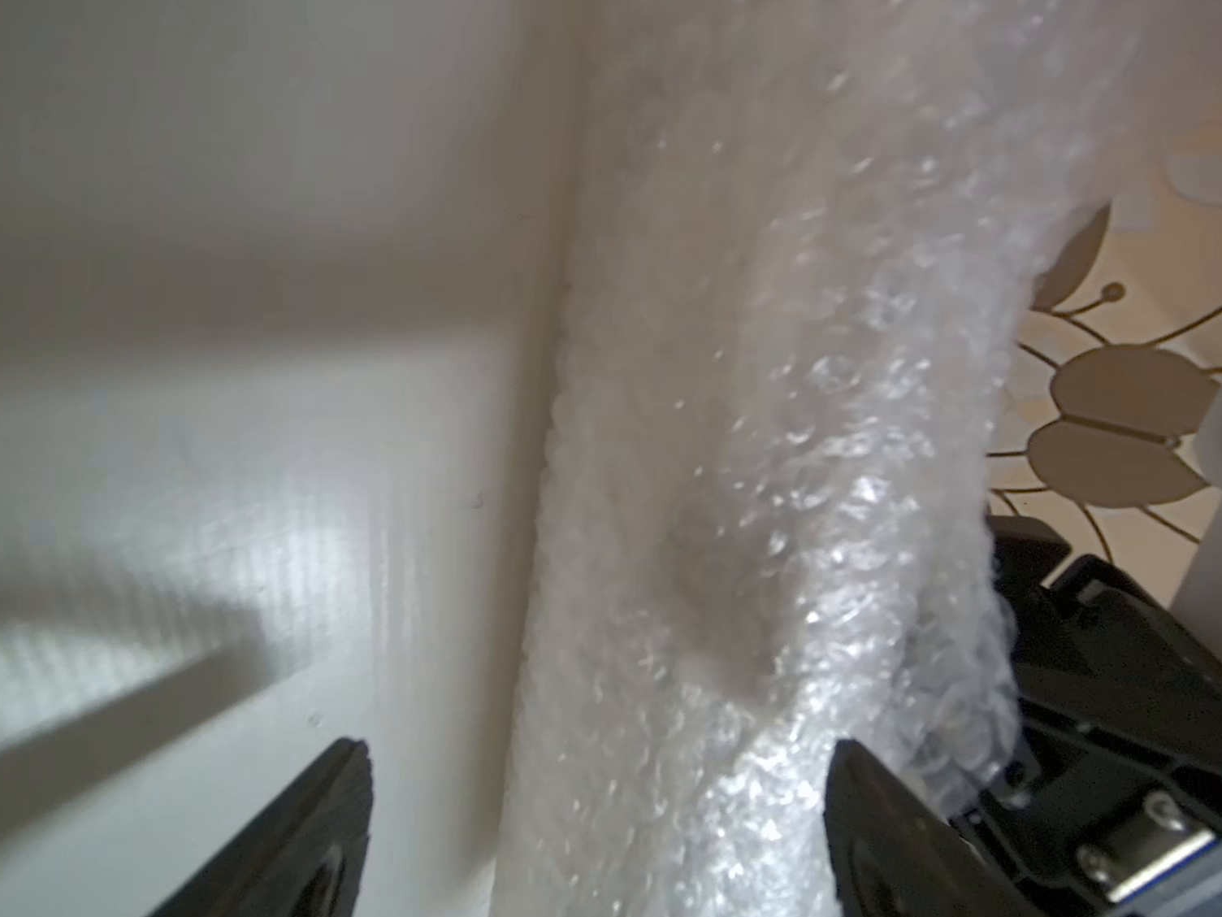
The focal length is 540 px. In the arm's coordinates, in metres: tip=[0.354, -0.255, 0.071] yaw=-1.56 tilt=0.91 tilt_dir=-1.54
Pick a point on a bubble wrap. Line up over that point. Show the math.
Bubble wrap: at (858, 144)
Where the gripper would land: (421, 629)
Gap right in the image ~ 0.044 m
Gap up in the image ~ 0.091 m
Image right, in the arm's axes = (cos(yaw), sin(yaw)) = (cos(-1.56), sin(-1.56)) = (0.011, -1.000)
Image up, in the arm's axes = (-sin(yaw), cos(yaw)) = (1.000, 0.011)
Move = gap right * image right + gap up * image up = 0.044 * (0.011, -1.000) + 0.091 * (1.000, 0.011) = (0.091, -0.043) m
New position = tip + move = (0.354, -0.255) + (0.091, -0.043) = (0.445, -0.298) m
Distance to move = sqrt(0.091**2 + (-0.043)**2) = 0.101 m
Lined up to begin with (within 0.02 m)? 0.101 >= 0.02, so no
